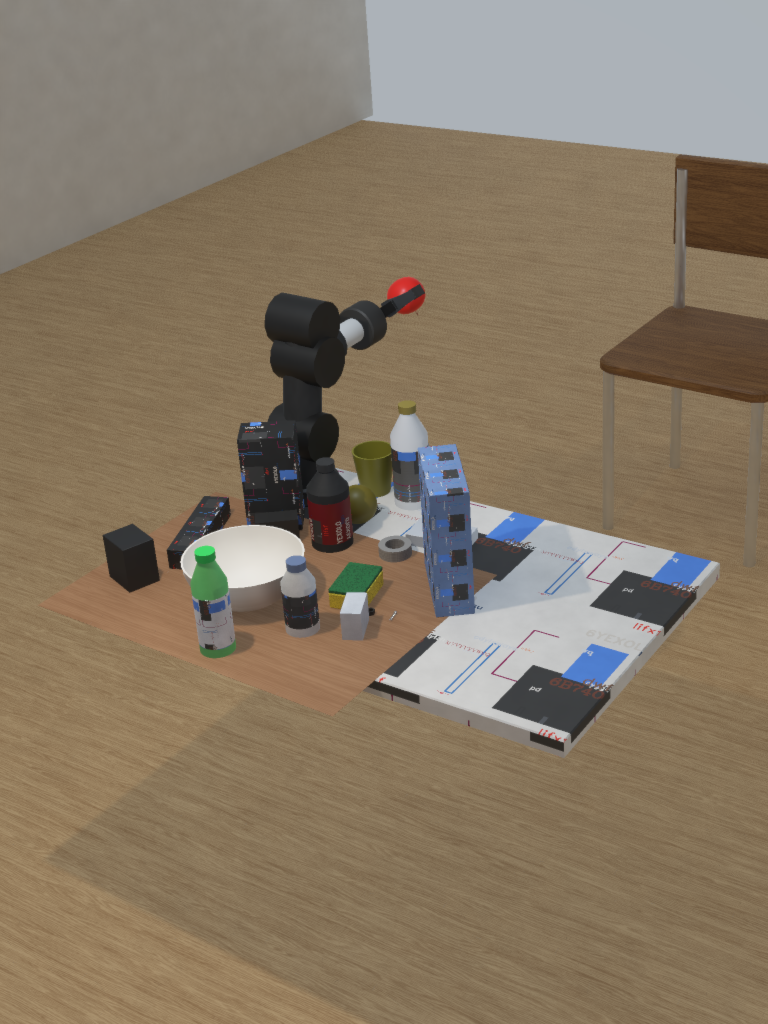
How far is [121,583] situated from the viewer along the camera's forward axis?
2509 mm

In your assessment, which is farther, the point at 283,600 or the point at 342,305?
the point at 342,305

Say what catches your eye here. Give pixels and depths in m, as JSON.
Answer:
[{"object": "bottle", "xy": [329, 509], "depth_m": 2.526}, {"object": "block", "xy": [354, 616], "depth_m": 2.311}]

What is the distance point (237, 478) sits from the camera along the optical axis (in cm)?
432.9

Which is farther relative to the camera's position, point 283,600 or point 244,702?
point 244,702

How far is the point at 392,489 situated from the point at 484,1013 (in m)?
0.895

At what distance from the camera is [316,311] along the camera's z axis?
2.574 m

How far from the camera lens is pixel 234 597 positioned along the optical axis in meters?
2.352

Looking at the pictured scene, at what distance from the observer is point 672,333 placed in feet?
12.632

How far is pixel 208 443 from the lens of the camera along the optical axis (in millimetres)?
4538

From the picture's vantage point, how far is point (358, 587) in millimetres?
2399

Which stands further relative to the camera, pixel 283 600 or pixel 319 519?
pixel 319 519

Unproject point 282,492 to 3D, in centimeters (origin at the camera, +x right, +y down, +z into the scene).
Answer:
(-16.9, -3.2, 260.3)

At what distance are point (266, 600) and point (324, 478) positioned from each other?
25.1 cm

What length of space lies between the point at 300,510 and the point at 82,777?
3.038 ft

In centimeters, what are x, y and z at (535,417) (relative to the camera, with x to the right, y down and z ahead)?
(44.1, -27.5, 454.7)

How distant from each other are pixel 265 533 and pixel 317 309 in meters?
0.383

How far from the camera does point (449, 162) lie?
687.8 centimetres
